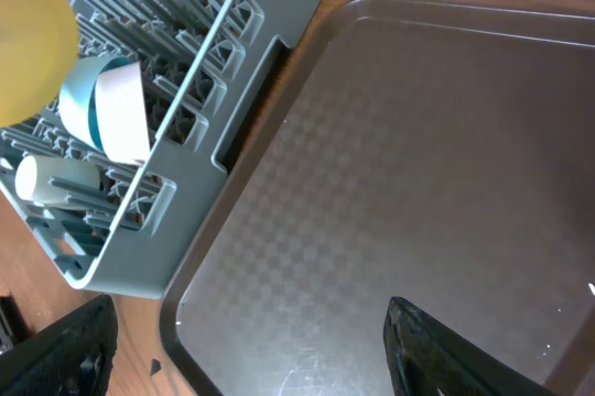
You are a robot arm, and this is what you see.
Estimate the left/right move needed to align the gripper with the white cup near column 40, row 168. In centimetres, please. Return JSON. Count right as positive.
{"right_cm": -25.7}
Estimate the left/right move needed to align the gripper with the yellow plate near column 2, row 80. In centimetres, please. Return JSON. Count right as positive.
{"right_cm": -26.4}
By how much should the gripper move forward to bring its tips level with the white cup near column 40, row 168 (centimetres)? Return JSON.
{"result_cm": 34.1}
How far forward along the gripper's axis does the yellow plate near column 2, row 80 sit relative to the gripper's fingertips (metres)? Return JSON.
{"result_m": 0.324}
